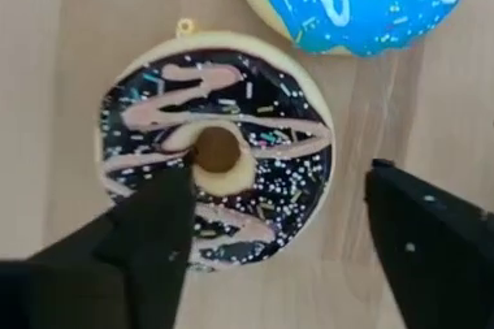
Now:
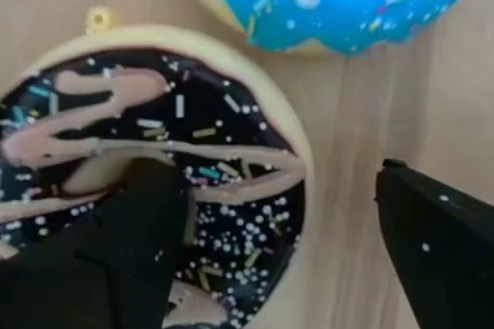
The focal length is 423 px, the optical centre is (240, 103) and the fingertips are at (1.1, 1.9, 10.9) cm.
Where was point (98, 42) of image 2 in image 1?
[189, 43]
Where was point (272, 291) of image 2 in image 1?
[306, 220]
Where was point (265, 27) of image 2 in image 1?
[309, 38]
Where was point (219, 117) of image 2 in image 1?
[275, 99]
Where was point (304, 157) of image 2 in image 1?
[331, 128]
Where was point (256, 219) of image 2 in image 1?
[299, 169]
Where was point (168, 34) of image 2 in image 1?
[240, 40]
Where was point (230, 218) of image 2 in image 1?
[281, 169]
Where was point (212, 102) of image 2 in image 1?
[271, 88]
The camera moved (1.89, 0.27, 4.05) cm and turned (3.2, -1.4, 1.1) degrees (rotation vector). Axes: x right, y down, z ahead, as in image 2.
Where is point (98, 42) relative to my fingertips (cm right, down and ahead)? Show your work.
In image 1: (189, 43)
Lens distortion: small
With the camera's turn undone = (189, 43) rotated by (-3.2, 1.4, -1.1) degrees = (199, 68)
Shift in x = 199 - 98 = 101 px
Pixels from centre = 199 - 240 = -41 px
Depth = (focal length * move right - pixels from centre * move ahead) / shift = (423 * 1.89 - (-41) * 4.05) / 101 = (799.47 - (-166.05)) / 101 = 965.52 / 101 = 9.6 cm
Right of the camera = (x - centre x) * depth / focal length = (98 - 240) * 9.6 / 423 = -3.2 cm
Down from the camera = (y - centre y) * depth / focal length = (42 - 103) * 9.6 / 423 = -1.4 cm
From the fingertips = (right, down, depth) - fingertips = (-3.2, -1.4, 9.6) - (1.1, 1.9, 10.9) = (-4.3, -3.3, -1.3) cm
Between the fingers? no
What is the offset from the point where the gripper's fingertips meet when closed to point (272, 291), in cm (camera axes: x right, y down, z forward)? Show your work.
In image 1: (306, 220)
Lens distortion: small
With the camera's turn undone = (306, 220) rotated by (-3.2, 1.4, -1.1) degrees = (320, 245)
Shift in x = 320 - 272 = 48 px
Pixels from centre = 320 - 240 = 80 px
Depth = (focal length * move right - pixels from centre * move ahead) / shift = (423 * 1.89 - 80 * 4.05) / 48 = (799.47 - 324) / 48 = 475.47 / 48 = 9.9 cm
Right of the camera = (x - centre x) * depth / focal length = (272 - 240) * 9.9 / 423 = 0.7 cm
Down from the camera = (y - centre y) * depth / focal length = (291 - 103) * 9.9 / 423 = 4.4 cm
From the fingertips = (right, down, depth) - fingertips = (0.7, 4.4, 9.9) - (1.1, 1.9, 10.9) = (-0.4, 2.5, -1.0) cm
Between the fingers? no
